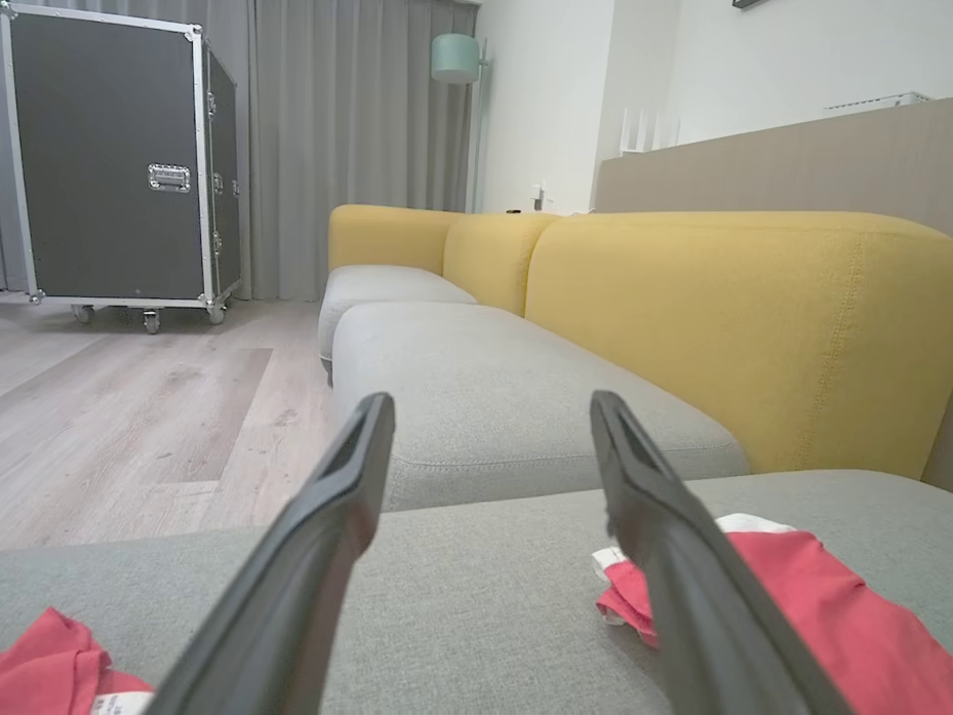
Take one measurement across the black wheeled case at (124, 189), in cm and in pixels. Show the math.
Real size ≈ 116.2 cm
Opposite edges: (117, 15), (129, 307)
Apparent size = √((129 - 117)² + (307 - 15)²) = 292 px
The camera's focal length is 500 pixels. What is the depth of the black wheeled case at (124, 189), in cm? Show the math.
Depth = focal length × real size / apparent size = 500 × 116.2 / 292 = 199.0 cm
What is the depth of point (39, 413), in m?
1.350
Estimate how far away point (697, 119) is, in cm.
173.4
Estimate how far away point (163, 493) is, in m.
1.053
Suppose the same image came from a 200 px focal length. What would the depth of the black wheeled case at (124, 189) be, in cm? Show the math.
Depth = focal length × real size / apparent size = 200 × 116.2 / 292 = 79.6 cm
